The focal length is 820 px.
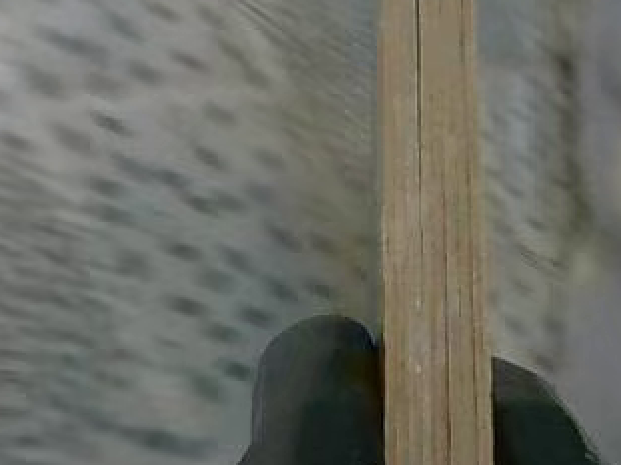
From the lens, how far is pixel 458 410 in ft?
0.217

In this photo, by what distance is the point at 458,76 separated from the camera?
8.3 centimetres

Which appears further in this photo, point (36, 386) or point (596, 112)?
point (596, 112)

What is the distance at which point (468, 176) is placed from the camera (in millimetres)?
79

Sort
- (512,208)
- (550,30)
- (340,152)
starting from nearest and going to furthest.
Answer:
(340,152) → (512,208) → (550,30)

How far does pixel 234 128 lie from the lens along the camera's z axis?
0.229 metres

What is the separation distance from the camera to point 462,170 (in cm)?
7.9

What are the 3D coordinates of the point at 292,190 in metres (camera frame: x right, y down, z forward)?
(-0.005, -0.012, 0.231)

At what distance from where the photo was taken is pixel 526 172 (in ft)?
1.038

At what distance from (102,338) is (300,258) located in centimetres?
6.3

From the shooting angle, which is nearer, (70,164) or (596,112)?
(70,164)

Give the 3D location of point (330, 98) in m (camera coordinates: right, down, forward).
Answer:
(0.006, -0.042, 0.261)

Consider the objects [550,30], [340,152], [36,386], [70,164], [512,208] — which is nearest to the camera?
[36,386]

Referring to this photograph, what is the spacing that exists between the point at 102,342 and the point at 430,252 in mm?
119

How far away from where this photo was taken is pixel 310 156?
0.242m

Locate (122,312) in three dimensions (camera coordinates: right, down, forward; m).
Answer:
(-0.042, 0.018, 0.183)

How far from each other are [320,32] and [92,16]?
0.082m

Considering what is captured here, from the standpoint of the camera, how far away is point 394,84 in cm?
8.3

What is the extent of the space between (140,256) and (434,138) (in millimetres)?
125

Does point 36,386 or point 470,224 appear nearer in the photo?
point 470,224

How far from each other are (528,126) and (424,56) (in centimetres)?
26.1

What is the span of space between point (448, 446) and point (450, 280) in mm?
15

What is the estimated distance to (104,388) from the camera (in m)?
0.172
